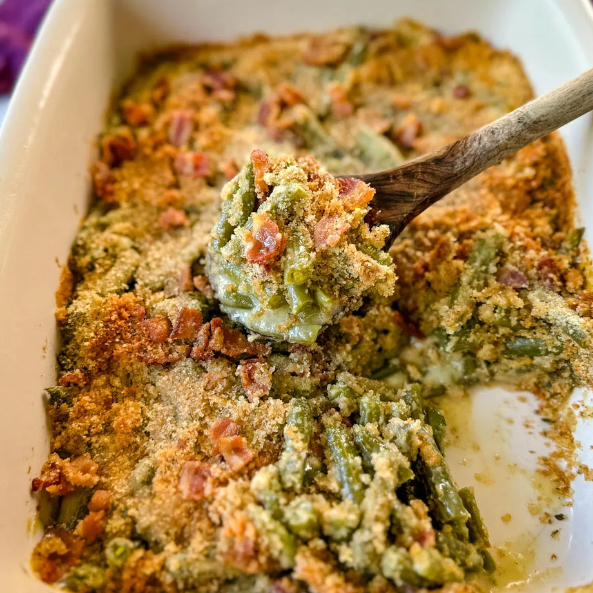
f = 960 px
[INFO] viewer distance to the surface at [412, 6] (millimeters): 473
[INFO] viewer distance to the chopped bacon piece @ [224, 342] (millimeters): 372
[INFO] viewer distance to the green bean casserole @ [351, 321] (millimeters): 381
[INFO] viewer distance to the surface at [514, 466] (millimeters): 373
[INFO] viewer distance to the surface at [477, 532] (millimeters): 347
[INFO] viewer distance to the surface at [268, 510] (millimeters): 323
